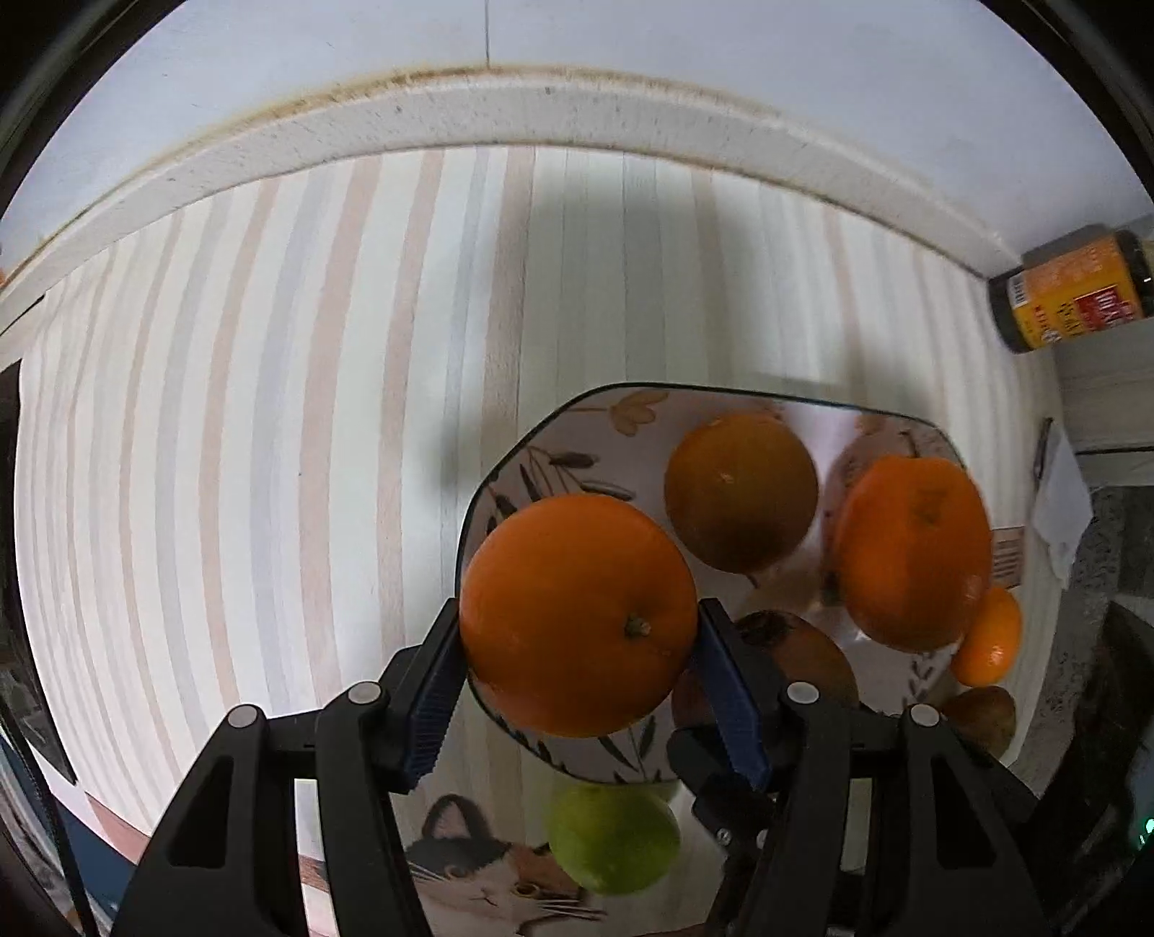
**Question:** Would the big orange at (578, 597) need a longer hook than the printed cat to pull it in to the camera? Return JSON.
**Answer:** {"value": "no"}

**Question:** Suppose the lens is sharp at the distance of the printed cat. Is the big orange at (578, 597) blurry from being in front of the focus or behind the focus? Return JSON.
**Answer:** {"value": "in front of the focus"}

